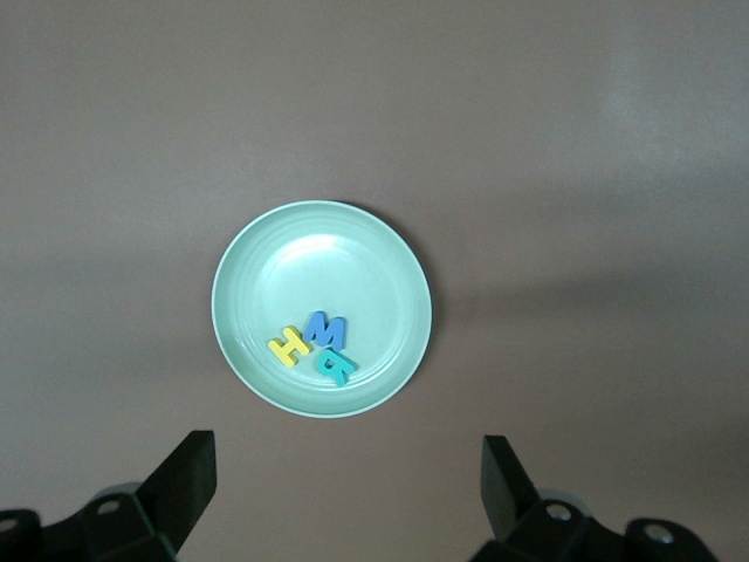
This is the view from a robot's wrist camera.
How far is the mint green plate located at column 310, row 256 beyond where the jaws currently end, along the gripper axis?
about 26.2 cm

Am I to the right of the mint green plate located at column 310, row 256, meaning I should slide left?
yes

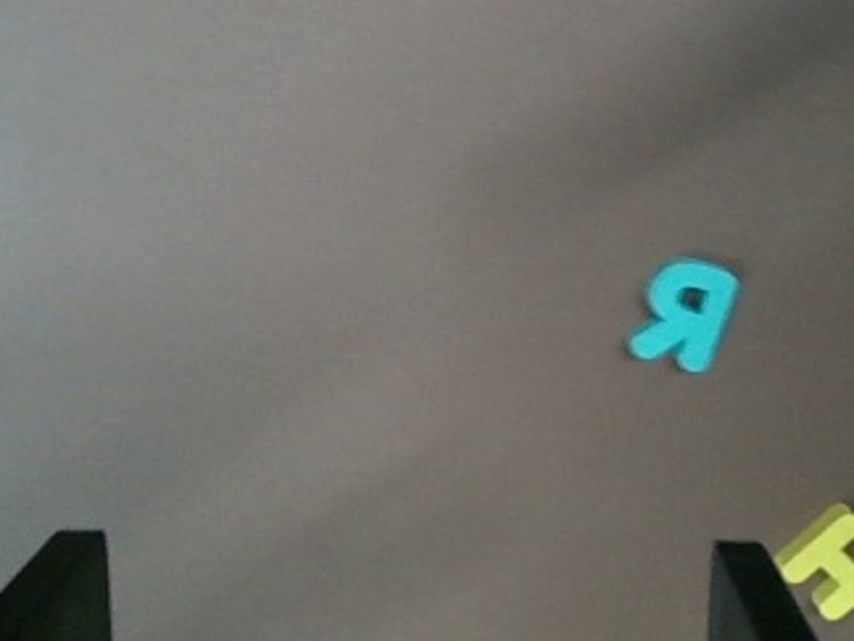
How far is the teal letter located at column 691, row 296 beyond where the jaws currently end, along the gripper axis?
about 16.7 cm

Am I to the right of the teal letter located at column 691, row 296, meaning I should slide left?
no

